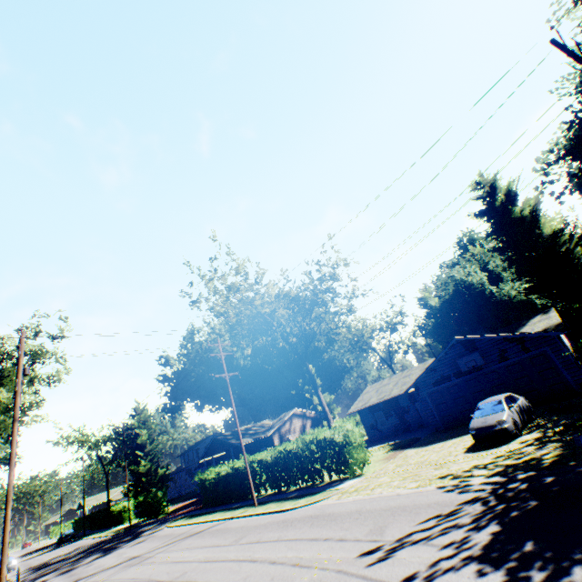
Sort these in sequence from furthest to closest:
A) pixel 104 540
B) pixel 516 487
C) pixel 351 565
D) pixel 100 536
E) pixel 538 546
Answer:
pixel 100 536 > pixel 104 540 > pixel 516 487 > pixel 351 565 > pixel 538 546

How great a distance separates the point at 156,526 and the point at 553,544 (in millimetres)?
33904

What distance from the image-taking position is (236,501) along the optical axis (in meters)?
25.1

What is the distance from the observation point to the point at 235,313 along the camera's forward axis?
3719cm

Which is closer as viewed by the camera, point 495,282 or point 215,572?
point 215,572

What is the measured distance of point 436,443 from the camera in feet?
60.7

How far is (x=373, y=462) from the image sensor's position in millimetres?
19906

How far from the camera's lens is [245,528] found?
1495cm

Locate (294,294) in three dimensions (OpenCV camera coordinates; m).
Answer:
(0.43, 0.43, 39.16)

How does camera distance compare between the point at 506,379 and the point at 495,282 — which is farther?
the point at 495,282

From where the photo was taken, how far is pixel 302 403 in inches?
2430

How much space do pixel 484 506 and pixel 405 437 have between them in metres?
19.9

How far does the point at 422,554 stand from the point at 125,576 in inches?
610

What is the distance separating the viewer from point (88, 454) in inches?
2576

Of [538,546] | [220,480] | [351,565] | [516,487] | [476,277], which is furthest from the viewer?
[476,277]

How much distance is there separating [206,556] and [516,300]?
4918 centimetres

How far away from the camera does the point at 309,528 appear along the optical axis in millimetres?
11219

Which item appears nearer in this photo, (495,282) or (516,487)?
(516,487)

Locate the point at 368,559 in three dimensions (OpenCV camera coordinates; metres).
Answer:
(1.96, 6.79, 7.35)

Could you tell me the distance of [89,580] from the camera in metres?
16.1

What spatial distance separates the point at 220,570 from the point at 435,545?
25.9ft

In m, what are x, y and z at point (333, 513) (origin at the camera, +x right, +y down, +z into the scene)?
(1.75, 9.19, 12.03)

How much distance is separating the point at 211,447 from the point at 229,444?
4.84 metres
